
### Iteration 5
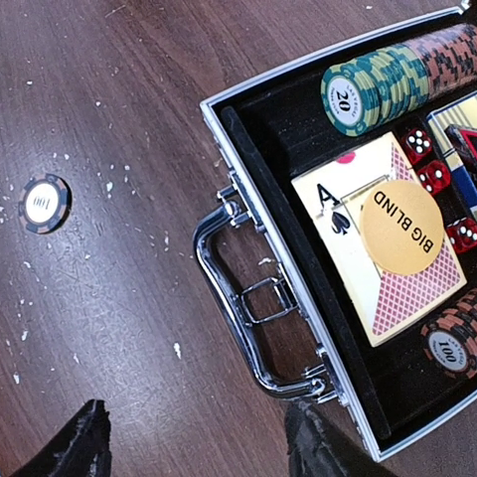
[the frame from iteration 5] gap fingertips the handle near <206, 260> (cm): 9.3

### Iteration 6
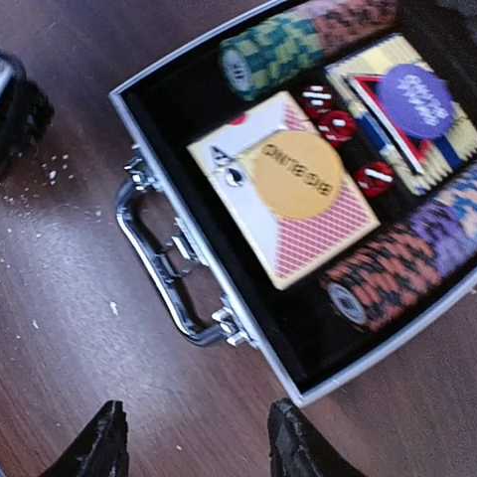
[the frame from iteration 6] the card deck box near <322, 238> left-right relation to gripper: right
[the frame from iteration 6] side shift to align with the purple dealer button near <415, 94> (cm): right: 12.0
